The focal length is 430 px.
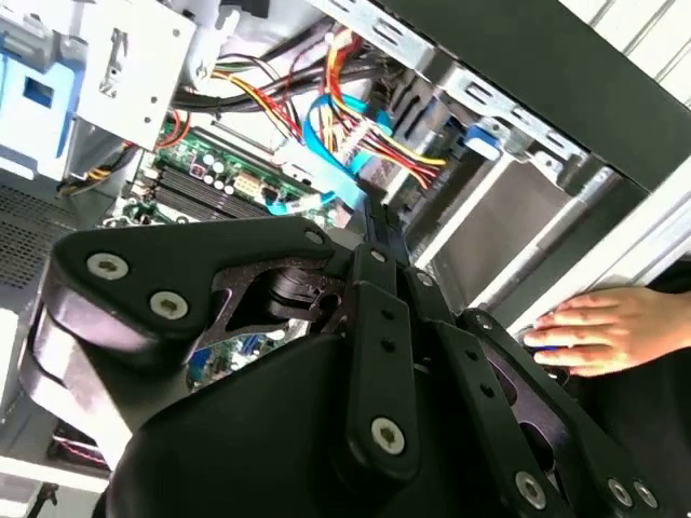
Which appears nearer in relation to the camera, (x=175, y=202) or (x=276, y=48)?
(x=276, y=48)

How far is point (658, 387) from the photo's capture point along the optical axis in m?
0.55

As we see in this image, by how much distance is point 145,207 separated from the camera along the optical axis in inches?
14.71

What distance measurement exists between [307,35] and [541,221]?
210mm

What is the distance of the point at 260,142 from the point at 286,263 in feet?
0.89

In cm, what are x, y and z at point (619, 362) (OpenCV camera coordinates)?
(28.7, 11.0, 44.2)

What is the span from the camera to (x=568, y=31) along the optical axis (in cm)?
16.6

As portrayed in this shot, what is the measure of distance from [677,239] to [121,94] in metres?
0.51

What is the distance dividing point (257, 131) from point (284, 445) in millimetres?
320

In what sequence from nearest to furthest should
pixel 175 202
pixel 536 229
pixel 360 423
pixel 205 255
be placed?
pixel 360 423 → pixel 205 255 → pixel 536 229 → pixel 175 202

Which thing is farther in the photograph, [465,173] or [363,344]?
[465,173]

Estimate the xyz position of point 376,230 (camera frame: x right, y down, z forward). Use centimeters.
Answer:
(1.1, -0.9, 14.4)

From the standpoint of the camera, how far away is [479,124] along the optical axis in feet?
0.66

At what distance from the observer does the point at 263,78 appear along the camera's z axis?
32.5 centimetres

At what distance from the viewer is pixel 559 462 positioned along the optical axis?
0.299 feet

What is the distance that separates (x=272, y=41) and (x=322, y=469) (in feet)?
1.06

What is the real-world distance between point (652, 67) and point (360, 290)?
0.38 m

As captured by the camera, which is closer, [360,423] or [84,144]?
[360,423]

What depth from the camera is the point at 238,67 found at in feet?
1.01

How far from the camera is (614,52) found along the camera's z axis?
171mm

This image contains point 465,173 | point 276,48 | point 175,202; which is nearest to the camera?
point 465,173

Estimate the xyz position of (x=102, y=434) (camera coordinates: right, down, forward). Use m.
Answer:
(-0.039, 0.029, 0.068)

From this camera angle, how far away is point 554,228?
22.3cm
